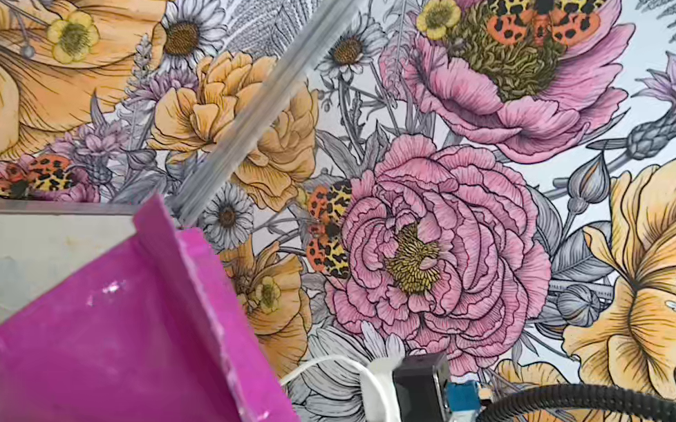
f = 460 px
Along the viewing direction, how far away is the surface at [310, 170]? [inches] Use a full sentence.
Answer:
From the viewpoint of this photo, the surface at [310, 170] is 32.0 inches away.
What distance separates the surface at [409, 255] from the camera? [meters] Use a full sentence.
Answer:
From the viewpoint of this photo, the surface at [409, 255] is 0.726 meters away.
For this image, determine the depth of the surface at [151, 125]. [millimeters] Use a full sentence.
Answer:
The z-distance from the camera to the surface at [151, 125] is 727 millimeters.
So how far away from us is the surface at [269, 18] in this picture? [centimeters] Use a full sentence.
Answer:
Seen from the camera, the surface at [269, 18] lies at a depth of 72.4 centimeters.
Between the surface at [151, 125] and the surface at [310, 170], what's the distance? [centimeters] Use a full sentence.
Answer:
The direct distance between the surface at [151, 125] and the surface at [310, 170] works out to 26.4 centimeters.
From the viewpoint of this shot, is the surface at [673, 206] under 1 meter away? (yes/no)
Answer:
Yes
